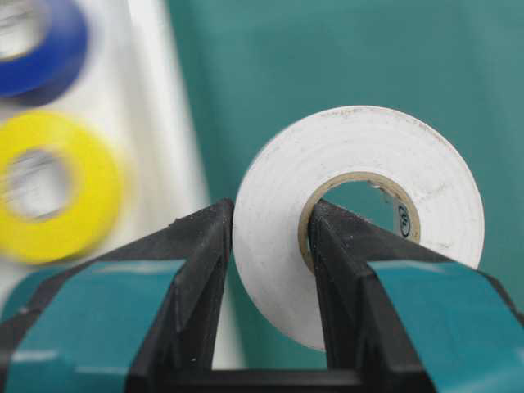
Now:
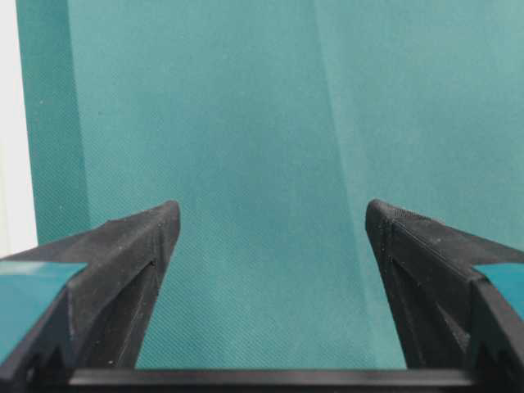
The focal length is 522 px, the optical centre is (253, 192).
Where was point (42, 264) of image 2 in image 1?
on the gripper
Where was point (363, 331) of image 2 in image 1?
out of view
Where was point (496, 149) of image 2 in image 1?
out of view
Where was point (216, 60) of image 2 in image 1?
hidden
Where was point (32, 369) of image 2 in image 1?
on the gripper
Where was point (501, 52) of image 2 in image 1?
out of view
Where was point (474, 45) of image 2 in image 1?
out of view
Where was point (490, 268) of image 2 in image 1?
on the gripper
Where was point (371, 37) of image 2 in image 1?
out of view
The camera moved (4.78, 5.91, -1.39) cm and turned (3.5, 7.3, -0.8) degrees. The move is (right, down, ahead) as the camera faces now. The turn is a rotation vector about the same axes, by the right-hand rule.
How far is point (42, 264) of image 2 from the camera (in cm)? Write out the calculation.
Same point in image 1: it moves with the camera, so can't triangulate
Depth by eye ≈ 10.6 cm
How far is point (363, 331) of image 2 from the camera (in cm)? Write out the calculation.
Same point in image 1: out of view, so can't triangulate
Depth by eye ≈ 23.8 cm
